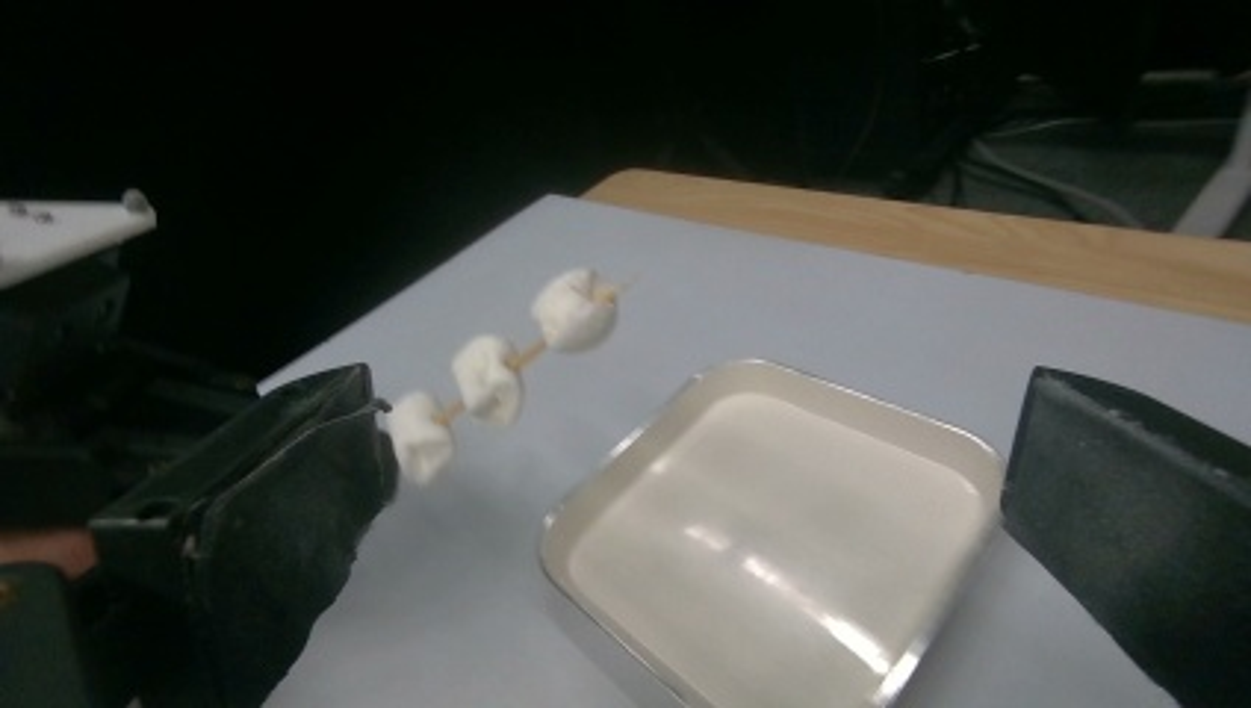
Q1. How long is it, the white marshmallow at column 423, row 443 (inches)? Leave out the unit.
A1. 1

Q2. Could you estimate how far the tray is from the camera (inches)? Leave out the unit.
A2. 10

Q3. Looking at this photo, what's the depth of the white marshmallow at column 423, row 443 (inches)? Leave out the unit.
A3. 8

